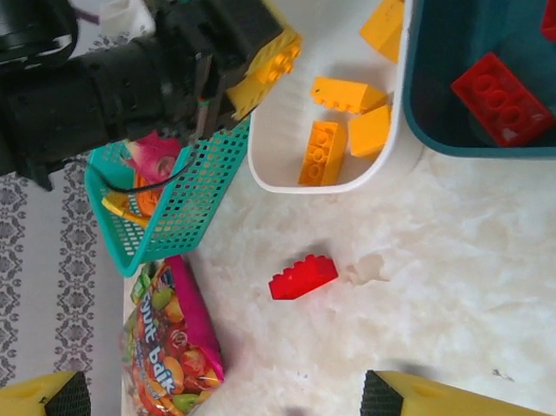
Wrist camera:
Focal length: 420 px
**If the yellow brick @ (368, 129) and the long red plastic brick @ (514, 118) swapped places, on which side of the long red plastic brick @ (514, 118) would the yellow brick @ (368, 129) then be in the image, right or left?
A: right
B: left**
A: right

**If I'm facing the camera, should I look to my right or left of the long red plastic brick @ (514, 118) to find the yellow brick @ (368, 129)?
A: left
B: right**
B: right

